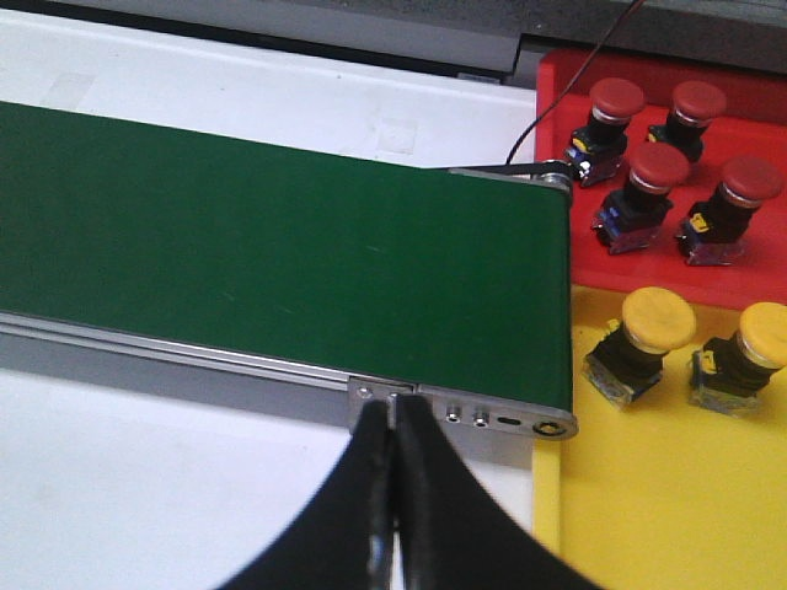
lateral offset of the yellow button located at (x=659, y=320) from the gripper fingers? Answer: Right: 14 cm
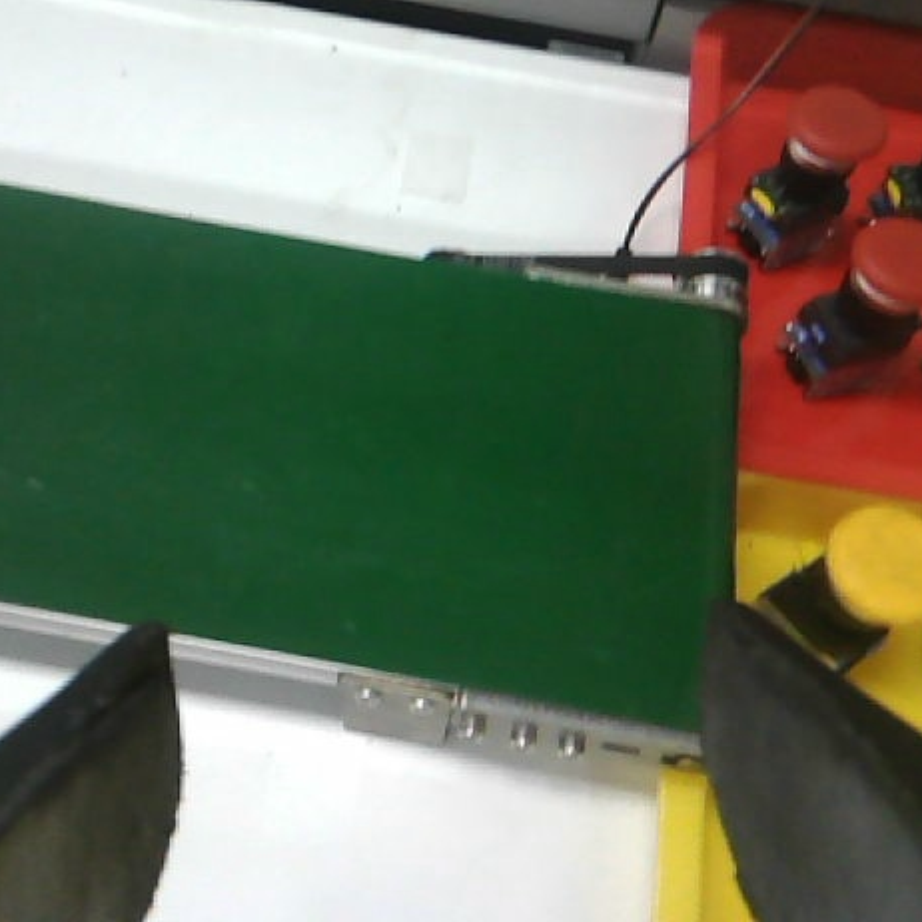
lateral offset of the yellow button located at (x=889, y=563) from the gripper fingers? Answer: Right: 13 cm
